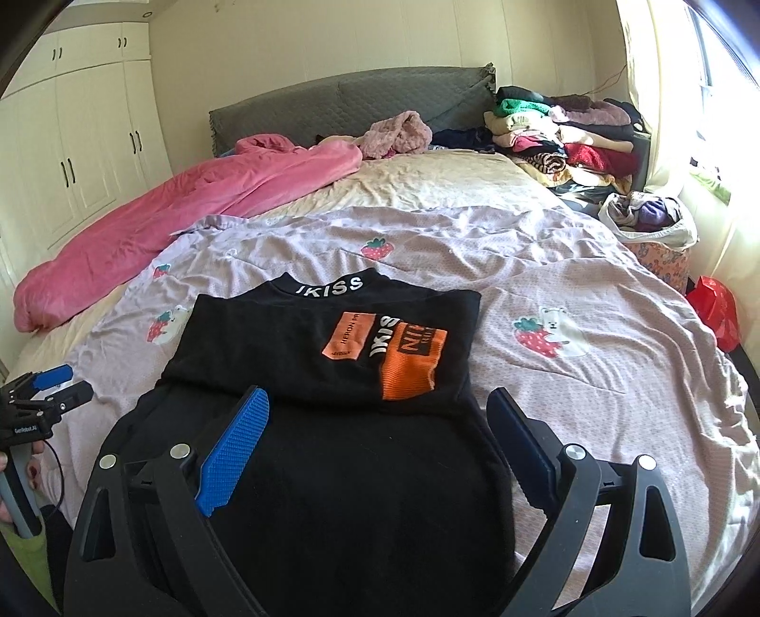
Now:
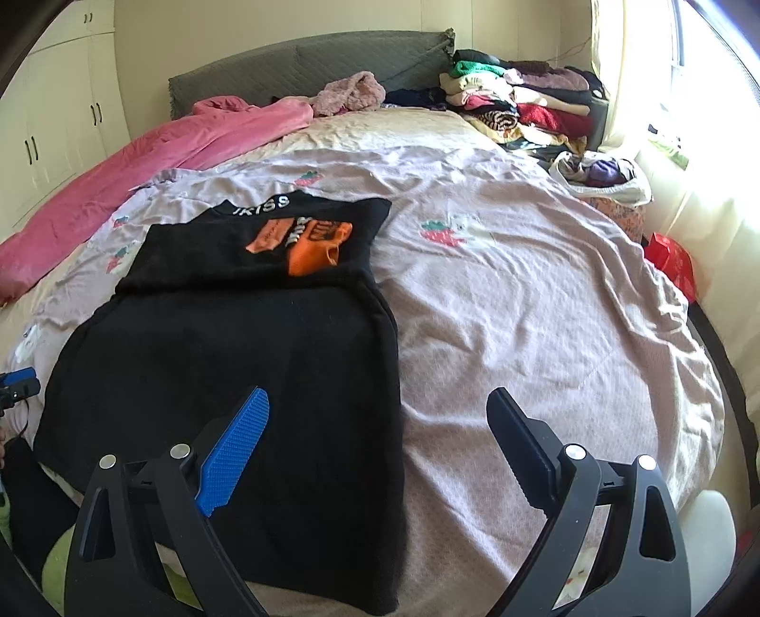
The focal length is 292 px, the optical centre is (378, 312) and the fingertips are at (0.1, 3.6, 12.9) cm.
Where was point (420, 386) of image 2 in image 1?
[529, 531]
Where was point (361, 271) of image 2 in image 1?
[468, 401]
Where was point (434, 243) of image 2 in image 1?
[532, 351]
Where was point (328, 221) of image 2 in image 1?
[419, 326]
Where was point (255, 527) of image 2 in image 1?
out of view
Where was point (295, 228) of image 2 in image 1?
[380, 331]
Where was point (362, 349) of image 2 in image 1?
[477, 503]
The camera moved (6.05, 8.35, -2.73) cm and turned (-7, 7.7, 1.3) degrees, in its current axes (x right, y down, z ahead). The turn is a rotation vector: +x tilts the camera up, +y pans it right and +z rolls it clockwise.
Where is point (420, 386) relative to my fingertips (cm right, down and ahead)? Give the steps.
In image 1: (529, 531)
Lens distortion: too large to triangulate
Estimated depth ≈ 20.1 cm
Right of the camera ≈ 3.0 cm
Down from the camera ≈ 5.2 cm
Offset = (right, down, depth) − fingertips = (3.0, 5.2, 20.1) − (0.1, 3.6, 12.9) = (2.9, 1.6, 7.2) cm
Would the fingertips close on that exact spot? no
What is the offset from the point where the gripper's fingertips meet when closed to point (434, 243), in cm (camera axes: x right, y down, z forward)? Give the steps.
In image 1: (532, 351)
Lens distortion: too large to triangulate
Estimated depth ≈ 33.0 cm
Right of the camera ≈ 6.6 cm
Down from the camera ≈ -8.0 cm
Offset = (right, down, depth) − fingertips = (6.6, -8.0, 33.0) − (0.1, 3.6, 12.9) = (6.5, -11.6, 20.1) cm
Would the fingertips close on that exact spot? no
